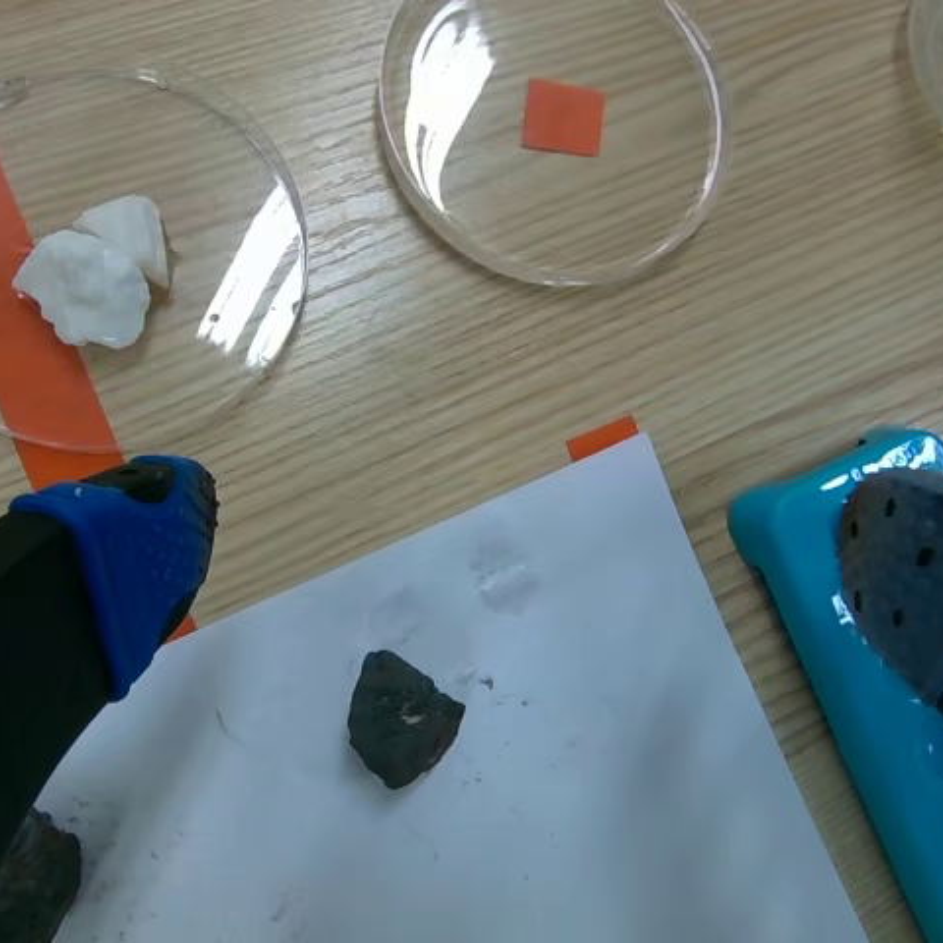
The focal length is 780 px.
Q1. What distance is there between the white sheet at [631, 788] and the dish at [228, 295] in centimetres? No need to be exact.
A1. Roughly 15 cm.

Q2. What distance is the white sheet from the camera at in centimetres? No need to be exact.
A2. Roughly 18 cm.

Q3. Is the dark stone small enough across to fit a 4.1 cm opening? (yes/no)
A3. Yes.

